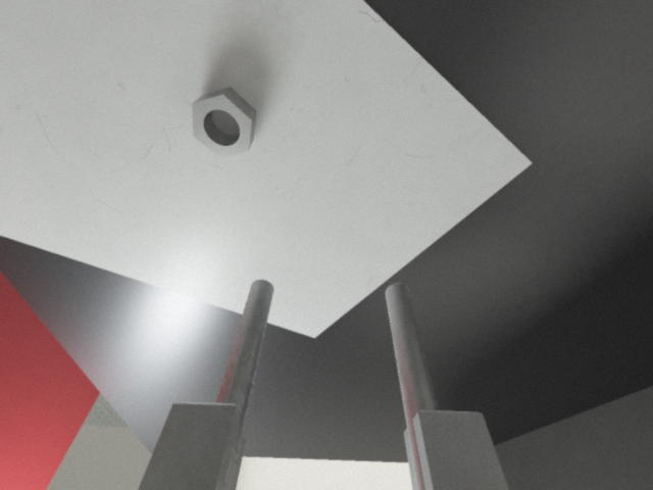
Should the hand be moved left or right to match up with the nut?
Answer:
Left.
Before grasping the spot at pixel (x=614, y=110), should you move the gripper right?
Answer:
Yep.
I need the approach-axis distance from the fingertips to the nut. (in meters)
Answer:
I'd say 0.105 metres.
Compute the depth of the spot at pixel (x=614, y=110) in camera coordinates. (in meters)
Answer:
Approximately 0.205 metres.
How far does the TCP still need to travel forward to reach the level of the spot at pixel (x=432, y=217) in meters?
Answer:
Still 0.124 metres.
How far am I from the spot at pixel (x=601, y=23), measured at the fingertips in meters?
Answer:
0.234 metres, roughly.
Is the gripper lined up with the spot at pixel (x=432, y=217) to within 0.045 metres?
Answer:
Nope.
